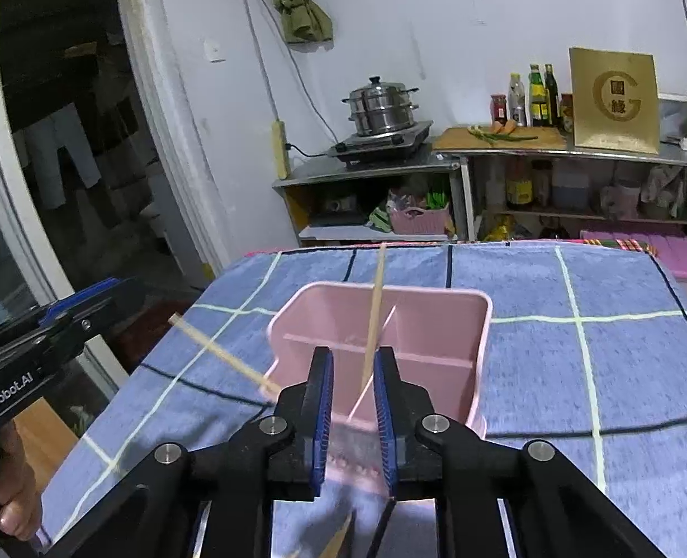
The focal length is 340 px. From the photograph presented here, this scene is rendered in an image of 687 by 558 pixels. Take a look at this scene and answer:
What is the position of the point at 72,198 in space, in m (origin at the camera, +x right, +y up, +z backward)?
(-2.480, 0.717, -2.351)

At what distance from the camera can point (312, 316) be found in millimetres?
276

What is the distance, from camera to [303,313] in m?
0.271

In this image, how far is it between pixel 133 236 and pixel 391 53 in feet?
9.856

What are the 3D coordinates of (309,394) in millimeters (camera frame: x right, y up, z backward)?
(-10, -33, -94)

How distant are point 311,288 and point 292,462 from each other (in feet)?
0.688

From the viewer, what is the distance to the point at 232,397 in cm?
37.2

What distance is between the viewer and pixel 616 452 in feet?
0.622

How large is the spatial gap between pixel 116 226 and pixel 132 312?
11.482 ft

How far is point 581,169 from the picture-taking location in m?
1.062

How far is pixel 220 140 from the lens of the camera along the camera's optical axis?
1.101 m

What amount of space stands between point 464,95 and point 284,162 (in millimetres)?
816

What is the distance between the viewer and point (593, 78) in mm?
653

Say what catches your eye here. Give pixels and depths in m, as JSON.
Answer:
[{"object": "pink divided utensil holder", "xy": [443, 322], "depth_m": 0.236}]

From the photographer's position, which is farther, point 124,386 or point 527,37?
point 527,37

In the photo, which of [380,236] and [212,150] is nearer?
[212,150]

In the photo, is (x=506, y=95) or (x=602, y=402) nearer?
(x=602, y=402)

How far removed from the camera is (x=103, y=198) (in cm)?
269.3
